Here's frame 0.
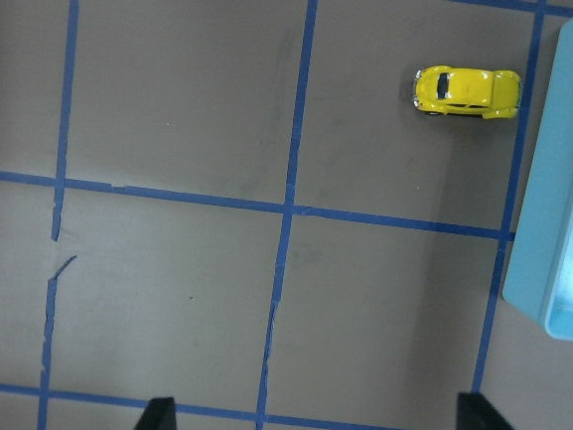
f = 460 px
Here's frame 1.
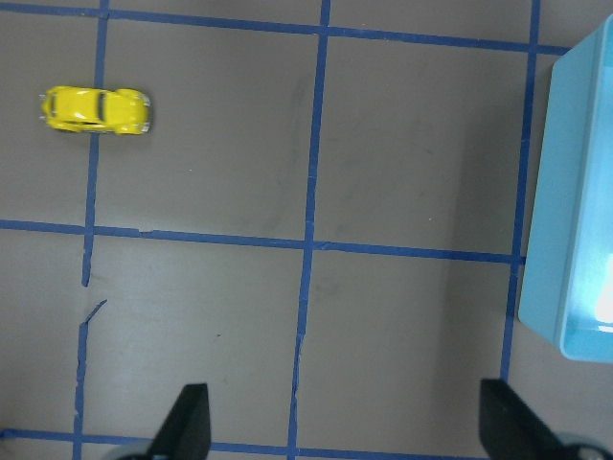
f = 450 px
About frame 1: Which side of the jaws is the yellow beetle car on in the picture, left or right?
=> left
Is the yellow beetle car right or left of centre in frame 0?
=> right
